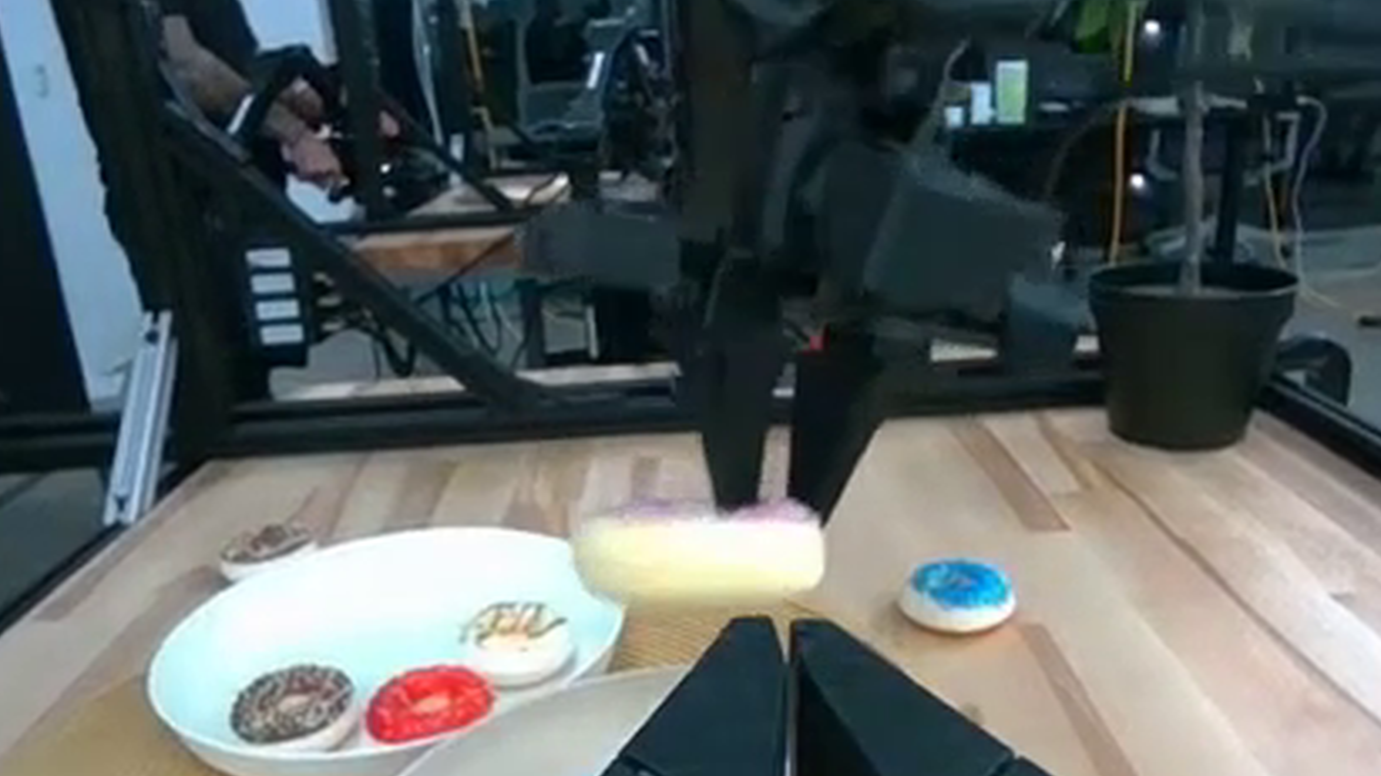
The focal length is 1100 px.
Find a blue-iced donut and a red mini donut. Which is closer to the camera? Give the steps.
Blue-iced donut: at (959, 596), depth ≈ 47.7 cm
Red mini donut: at (428, 700), depth ≈ 40.8 cm
Compare the depths: 40.8 < 47.7
Closer to the camera: red mini donut
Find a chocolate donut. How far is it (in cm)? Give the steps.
Location: (294, 700)
Edges: (233, 707), (351, 707)
Span in pixels = 351 - 233 = 118 px
Physical span ≈ 4.7 cm
Distance from the camera = focal length × physical span / span in pixels = 1100 × 4.7 / 118 = 43.8 cm
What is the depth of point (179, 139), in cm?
70.3
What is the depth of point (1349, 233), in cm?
451.6
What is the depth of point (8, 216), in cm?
217.1
